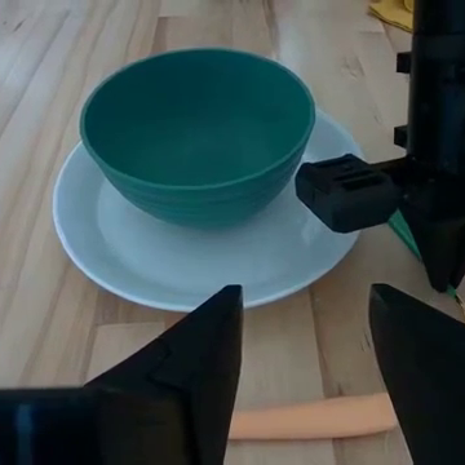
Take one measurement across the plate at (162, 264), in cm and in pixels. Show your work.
True size ≈ 18.8 cm
Edges: (53, 214), (336, 264)
Apparent size = √((336 - 53)² + (264 - 214)²) = 287 px
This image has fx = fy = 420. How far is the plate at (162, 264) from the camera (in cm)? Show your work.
Distance = focal length · true size / apparent size = 420 · 18.8 / 287 = 27.5 cm
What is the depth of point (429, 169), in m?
0.222
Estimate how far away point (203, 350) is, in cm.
6.9
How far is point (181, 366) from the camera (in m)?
0.064
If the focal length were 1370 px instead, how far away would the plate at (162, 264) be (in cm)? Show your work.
Distance = focal length · true size / apparent size = 1370 · 18.8 / 287 = 89.7 cm
